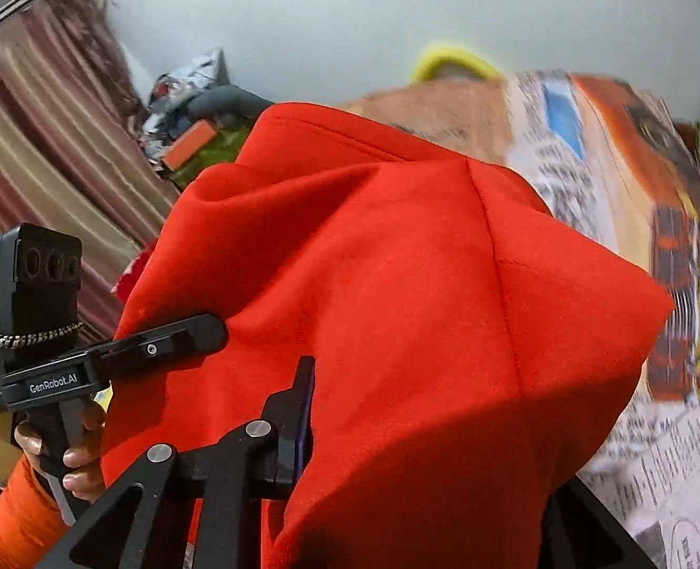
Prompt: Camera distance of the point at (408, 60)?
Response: approx. 0.966 metres

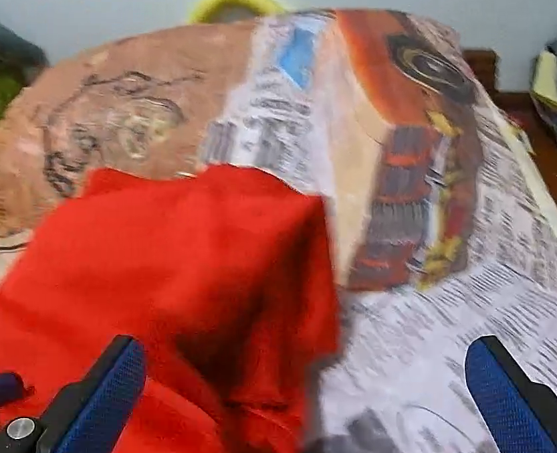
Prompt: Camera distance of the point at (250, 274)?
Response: approx. 0.193 metres

